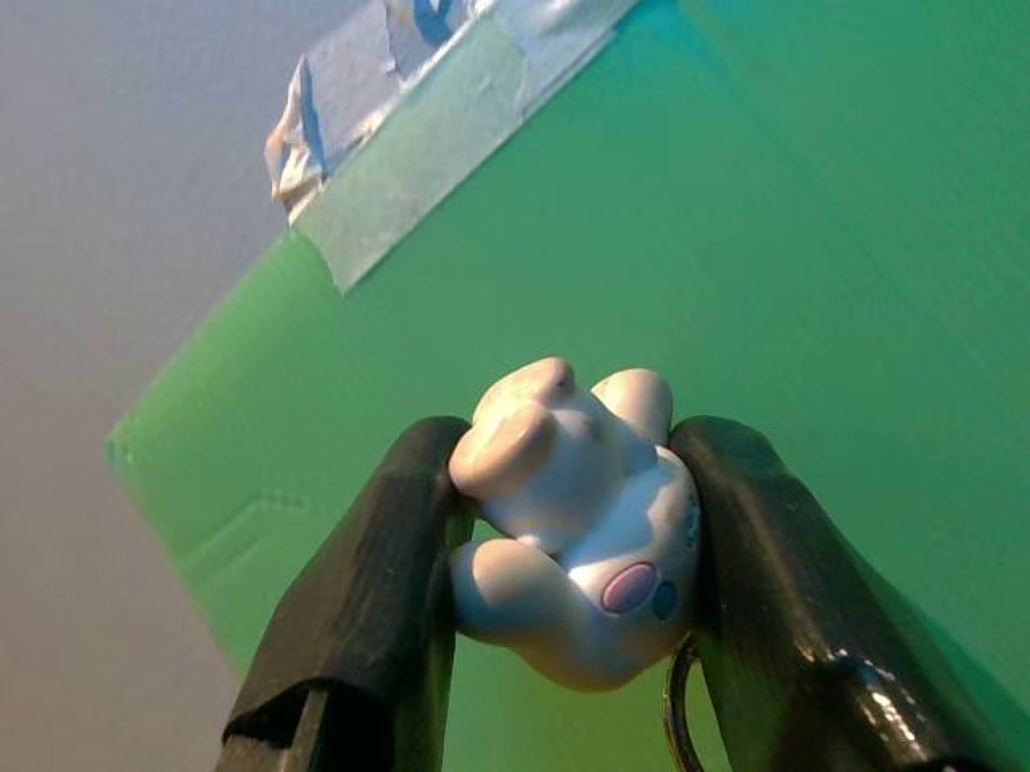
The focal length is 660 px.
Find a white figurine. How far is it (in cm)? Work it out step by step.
Location: (578, 525)
Edge pixels: (575, 381), (575, 689)
Size in pixels = 689 - 381 = 308 px
Real size ≈ 3.6 cm
Distance from the camera = focal length × real size / size in pixels = 660 × 3.6 / 308 = 7.7 cm
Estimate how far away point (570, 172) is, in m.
0.111
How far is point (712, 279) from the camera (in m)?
0.104
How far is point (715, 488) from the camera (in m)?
0.079
